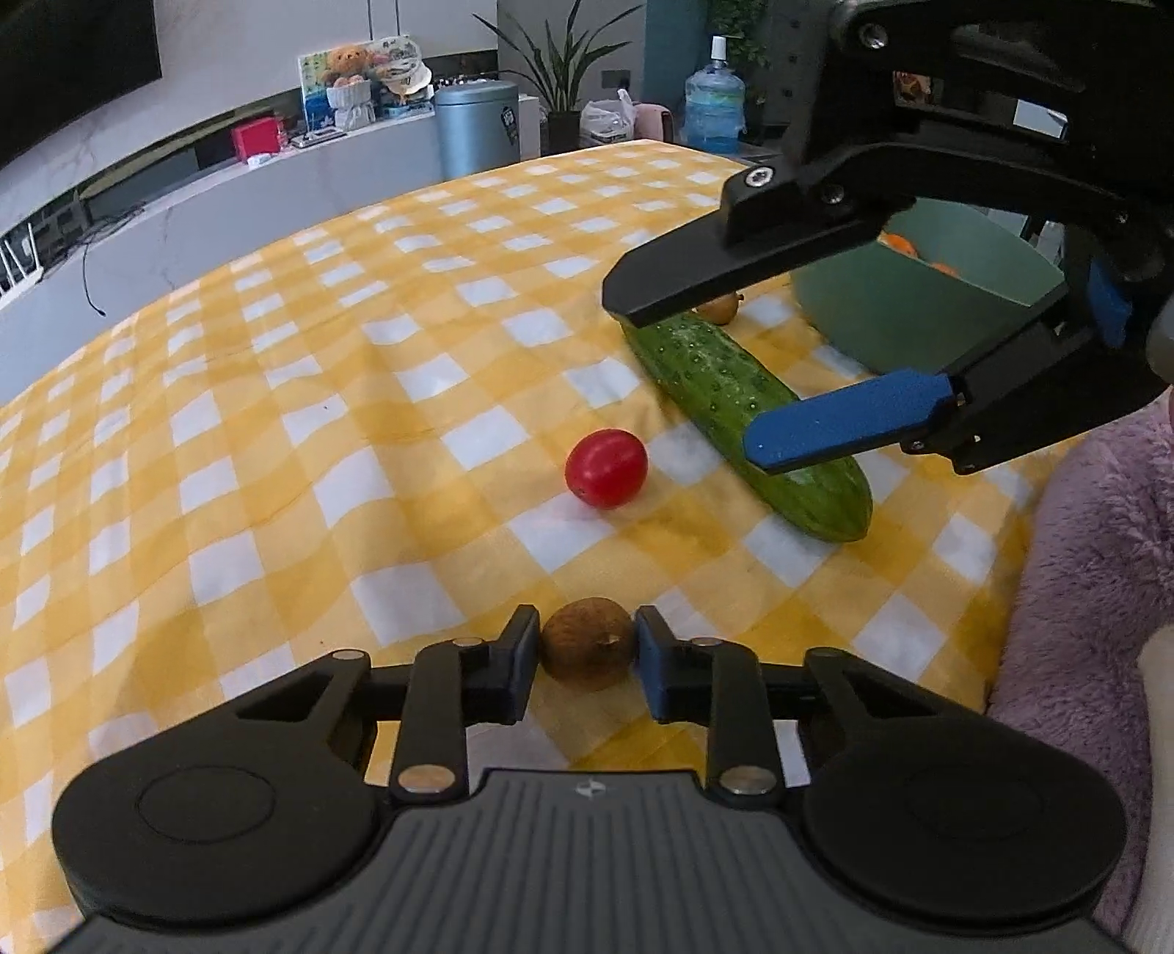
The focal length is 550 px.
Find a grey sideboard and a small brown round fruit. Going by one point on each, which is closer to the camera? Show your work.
Grey sideboard: at (220, 199), depth ≈ 107.7 cm
Small brown round fruit: at (588, 654), depth ≈ 13.7 cm
Comparison: 13.7 < 107.7
Closer: small brown round fruit
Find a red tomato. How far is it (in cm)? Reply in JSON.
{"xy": [606, 468], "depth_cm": 19.3}
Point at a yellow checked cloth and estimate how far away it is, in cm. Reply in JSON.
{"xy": [331, 441], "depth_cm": 21.7}
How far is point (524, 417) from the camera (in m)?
0.23
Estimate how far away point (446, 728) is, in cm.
7.3
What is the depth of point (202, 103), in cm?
100.8
